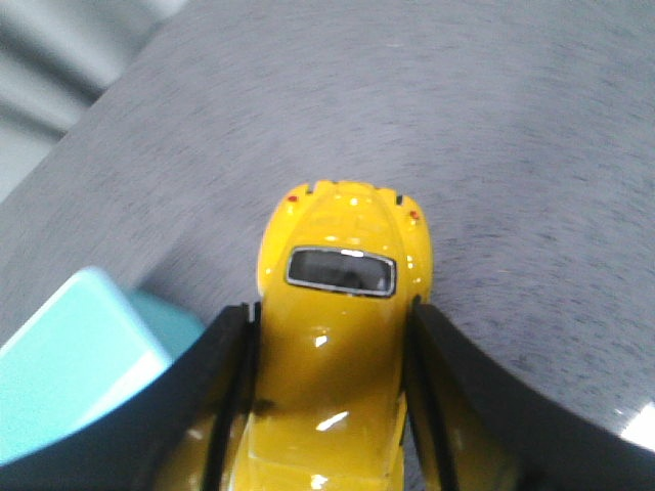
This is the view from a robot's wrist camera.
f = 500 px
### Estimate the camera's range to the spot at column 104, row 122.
Roughly 449 mm.

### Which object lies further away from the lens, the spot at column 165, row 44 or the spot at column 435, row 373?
The spot at column 165, row 44 is farther.

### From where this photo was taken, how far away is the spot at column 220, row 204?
About 384 mm from the camera.

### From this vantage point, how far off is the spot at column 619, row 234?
Roughly 290 mm from the viewpoint.

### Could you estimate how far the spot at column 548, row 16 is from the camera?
The depth is 345 mm.

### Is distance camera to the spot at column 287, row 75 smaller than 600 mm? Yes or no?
yes

